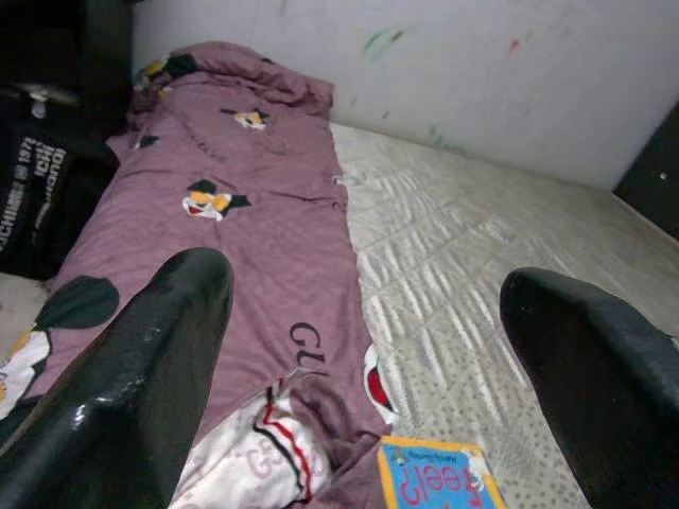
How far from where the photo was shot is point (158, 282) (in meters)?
0.080

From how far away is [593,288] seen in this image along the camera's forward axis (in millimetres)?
82

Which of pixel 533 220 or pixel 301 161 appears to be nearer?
pixel 301 161

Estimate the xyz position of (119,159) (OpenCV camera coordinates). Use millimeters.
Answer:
(-521, -224, 1006)

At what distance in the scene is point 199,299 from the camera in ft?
0.260

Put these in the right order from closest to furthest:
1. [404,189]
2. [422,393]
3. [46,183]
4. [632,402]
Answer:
[632,402] → [422,393] → [46,183] → [404,189]

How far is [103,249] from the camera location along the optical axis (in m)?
0.579

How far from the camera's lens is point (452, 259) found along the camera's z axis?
0.878 m

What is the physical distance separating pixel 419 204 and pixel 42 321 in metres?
0.798

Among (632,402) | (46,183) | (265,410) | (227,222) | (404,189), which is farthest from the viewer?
(404,189)

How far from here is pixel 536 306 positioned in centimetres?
8.9

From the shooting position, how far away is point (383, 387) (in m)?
0.541

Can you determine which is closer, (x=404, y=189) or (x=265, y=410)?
(x=265, y=410)

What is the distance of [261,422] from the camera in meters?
0.405

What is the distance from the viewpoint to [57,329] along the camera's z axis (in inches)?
18.36

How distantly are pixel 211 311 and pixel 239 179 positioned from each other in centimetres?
77.2

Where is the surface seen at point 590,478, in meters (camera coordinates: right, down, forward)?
(0.042, 0.037, 0.071)

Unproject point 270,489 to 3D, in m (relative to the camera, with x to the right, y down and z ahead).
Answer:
(-0.061, 0.202, 0.369)

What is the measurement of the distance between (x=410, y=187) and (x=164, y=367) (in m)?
1.090

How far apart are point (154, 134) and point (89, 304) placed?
0.496 meters

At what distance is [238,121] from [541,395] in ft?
3.452

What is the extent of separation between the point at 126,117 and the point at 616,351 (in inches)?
52.27

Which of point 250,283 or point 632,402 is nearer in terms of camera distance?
point 632,402
